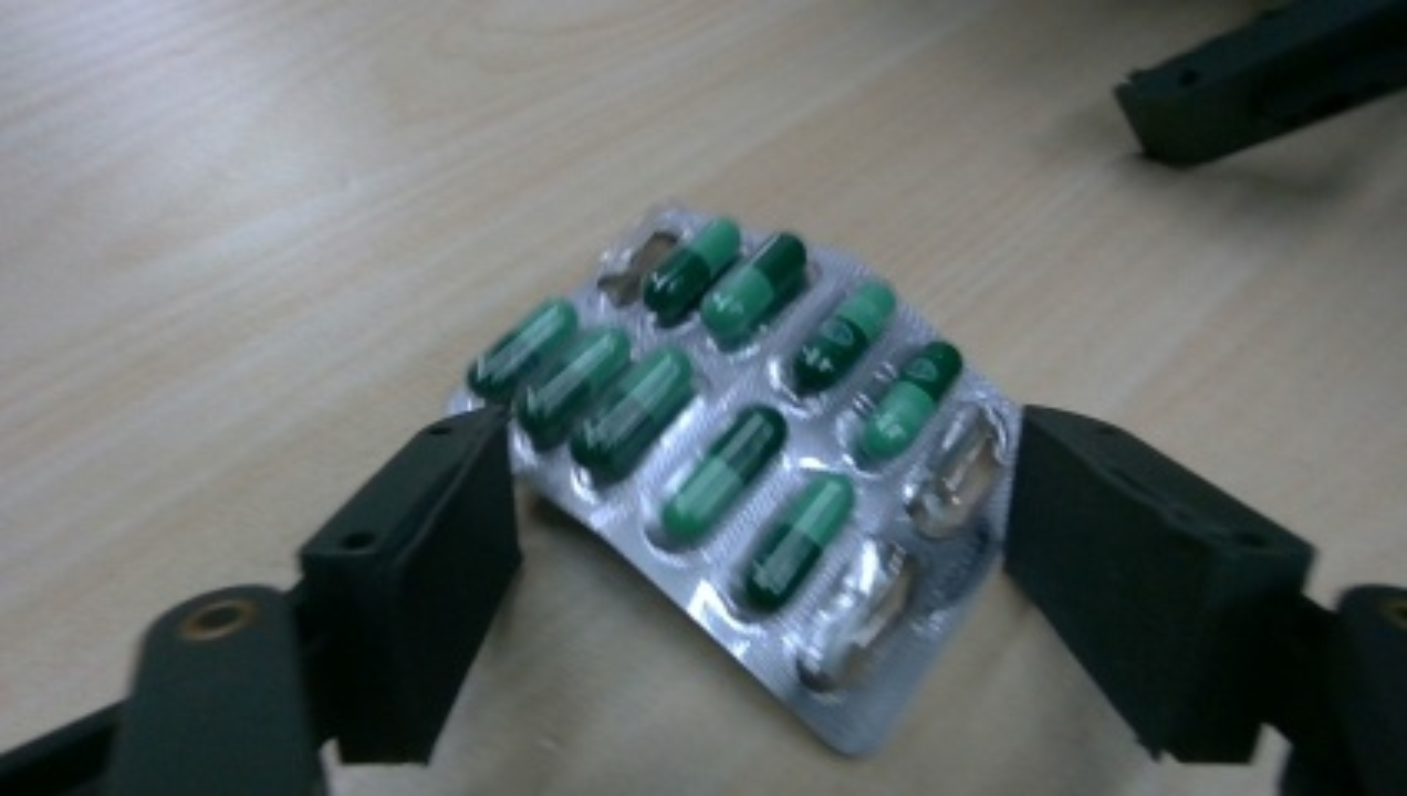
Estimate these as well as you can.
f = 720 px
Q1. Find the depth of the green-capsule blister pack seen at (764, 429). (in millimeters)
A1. 106 mm.

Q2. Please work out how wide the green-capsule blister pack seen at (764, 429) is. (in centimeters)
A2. 7.9 cm.

